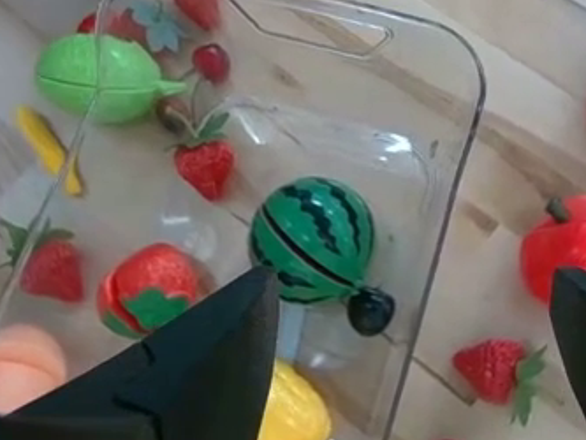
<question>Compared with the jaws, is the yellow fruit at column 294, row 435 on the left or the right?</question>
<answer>left</answer>
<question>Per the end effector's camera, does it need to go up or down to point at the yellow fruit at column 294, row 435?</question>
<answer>down</answer>
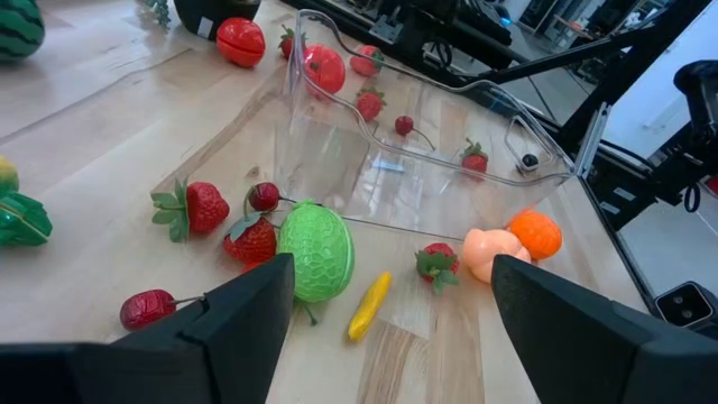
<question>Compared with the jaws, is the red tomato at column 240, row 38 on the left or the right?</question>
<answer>left</answer>
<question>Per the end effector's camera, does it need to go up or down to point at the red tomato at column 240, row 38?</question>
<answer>up</answer>
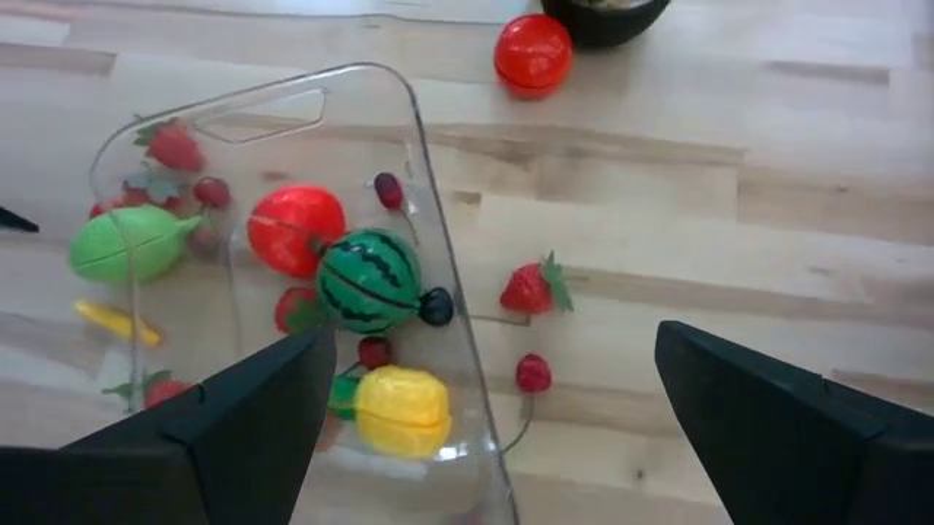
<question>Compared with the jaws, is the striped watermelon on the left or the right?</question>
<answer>left</answer>
